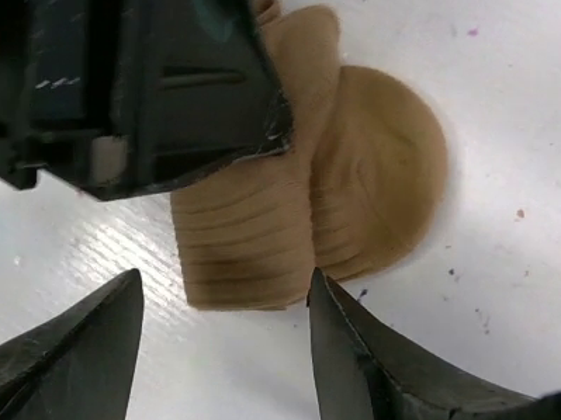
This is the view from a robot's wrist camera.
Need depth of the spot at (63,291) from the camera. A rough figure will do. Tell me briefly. It's roughly 22 centimeters from the lens.
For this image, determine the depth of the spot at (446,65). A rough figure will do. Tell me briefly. Estimated at 20 centimeters.
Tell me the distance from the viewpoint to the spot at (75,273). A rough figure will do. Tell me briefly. It's roughly 22 centimeters from the lens.
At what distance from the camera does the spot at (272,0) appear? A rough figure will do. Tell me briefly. Looks like 21 centimeters.
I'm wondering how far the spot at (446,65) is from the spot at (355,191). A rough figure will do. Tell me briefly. Around 6 centimeters, point to point.
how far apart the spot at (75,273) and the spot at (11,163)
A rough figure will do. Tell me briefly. My estimate is 12 centimeters.
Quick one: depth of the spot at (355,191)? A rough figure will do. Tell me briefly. Roughly 20 centimeters from the viewpoint.
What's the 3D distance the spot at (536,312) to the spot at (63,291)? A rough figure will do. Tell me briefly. Just about 18 centimeters.
